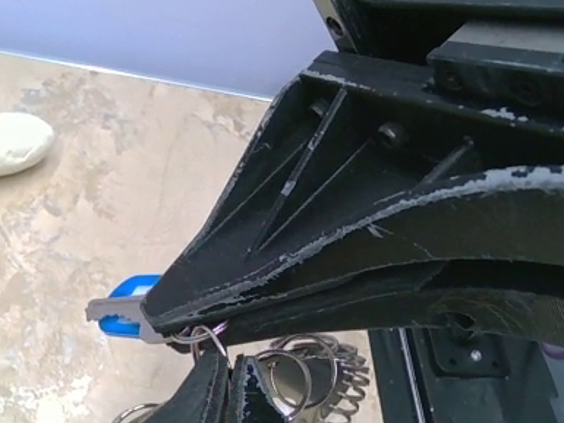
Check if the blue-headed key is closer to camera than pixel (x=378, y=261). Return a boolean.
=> false
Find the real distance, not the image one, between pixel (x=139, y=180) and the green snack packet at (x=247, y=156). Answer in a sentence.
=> The camera can't see the green snack packet from here.
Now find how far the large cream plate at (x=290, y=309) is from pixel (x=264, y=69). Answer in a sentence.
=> I'd need a view that shows the large cream plate, and this one doesn't.
